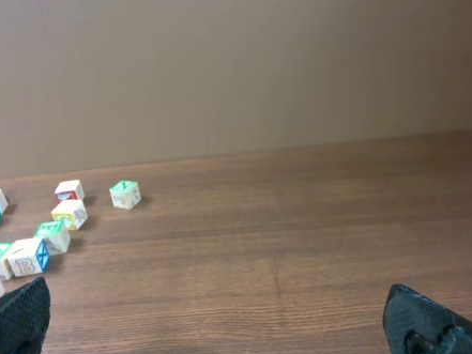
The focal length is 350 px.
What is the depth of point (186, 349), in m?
0.287
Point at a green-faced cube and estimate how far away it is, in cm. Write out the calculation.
Pixel: (126, 197)
Edges: (122, 180), (129, 209)
Size in the image = √((129 - 122)² + (209 - 180)²) = 30 px
Actual size ≈ 4.3 cm
Distance = focal length × actual size / size in the image = 350 × 4.3 / 30 = 50.2 cm
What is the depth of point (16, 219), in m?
0.496
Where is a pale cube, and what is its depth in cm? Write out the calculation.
Pixel: (29, 252)
Edges: (25, 240), (31, 273)
Size in the image = √((31 - 25)² + (273 - 240)²) = 34 px
Actual size ≈ 3.8 cm
Distance = focal length × actual size / size in the image = 350 × 3.8 / 34 = 39.1 cm
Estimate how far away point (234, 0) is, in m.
0.525
